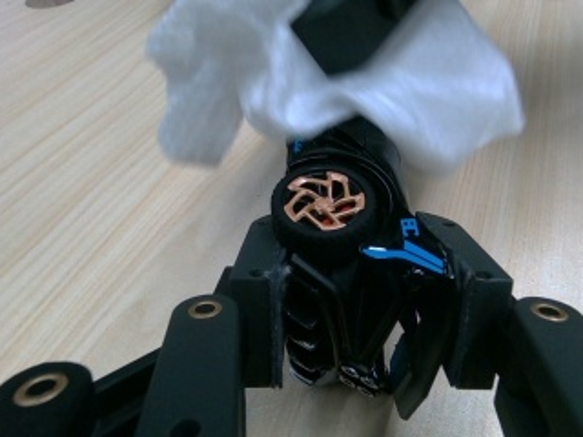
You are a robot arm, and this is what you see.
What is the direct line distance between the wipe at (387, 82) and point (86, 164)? Approx. 16.5 cm
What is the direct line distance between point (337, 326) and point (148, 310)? Approx. 9.3 cm
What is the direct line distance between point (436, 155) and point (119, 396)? Approx. 8.1 cm
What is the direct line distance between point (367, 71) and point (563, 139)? Approx. 13.8 cm
